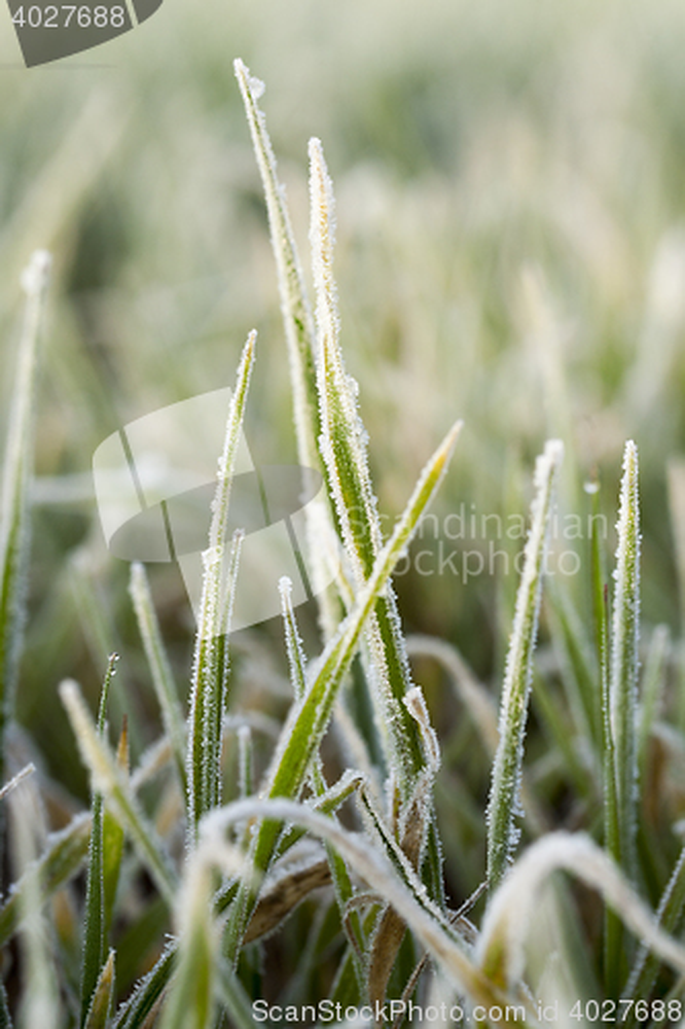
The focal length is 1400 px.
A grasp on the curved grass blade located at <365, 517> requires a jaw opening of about 0.4 cm.
